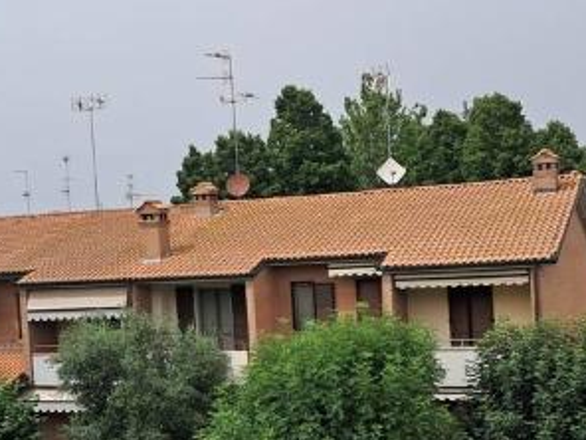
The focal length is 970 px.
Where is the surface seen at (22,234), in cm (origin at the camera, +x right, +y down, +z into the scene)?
(-922, 52, 3296)

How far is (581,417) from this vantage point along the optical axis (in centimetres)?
1589

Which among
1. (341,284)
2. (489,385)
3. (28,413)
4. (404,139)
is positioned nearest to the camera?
(489,385)

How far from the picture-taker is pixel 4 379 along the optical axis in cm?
2679

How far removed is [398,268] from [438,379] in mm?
6696

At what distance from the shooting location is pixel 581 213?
2810 cm

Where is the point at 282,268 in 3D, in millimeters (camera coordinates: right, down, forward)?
(-296, 1329, 26310)

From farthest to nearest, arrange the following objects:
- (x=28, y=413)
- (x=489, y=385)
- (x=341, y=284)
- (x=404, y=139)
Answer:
(x=404, y=139)
(x=341, y=284)
(x=28, y=413)
(x=489, y=385)

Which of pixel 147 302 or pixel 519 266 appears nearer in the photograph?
pixel 519 266

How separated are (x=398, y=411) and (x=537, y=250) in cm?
829

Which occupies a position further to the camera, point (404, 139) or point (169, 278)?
point (404, 139)

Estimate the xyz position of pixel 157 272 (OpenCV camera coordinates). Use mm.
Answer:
(-3728, 1449, 26516)

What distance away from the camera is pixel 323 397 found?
16.4 m

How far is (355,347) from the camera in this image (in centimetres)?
1696

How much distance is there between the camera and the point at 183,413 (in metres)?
21.2

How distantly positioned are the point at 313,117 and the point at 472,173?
9.24 metres

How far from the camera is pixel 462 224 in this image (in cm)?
2556

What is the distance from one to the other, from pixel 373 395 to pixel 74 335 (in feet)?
29.8

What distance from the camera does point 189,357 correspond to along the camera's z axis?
2201 centimetres

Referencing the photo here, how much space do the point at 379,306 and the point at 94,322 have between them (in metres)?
7.50

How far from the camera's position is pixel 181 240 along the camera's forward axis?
2903 cm

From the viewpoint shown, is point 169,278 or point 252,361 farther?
point 169,278

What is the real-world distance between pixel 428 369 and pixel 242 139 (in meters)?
35.6
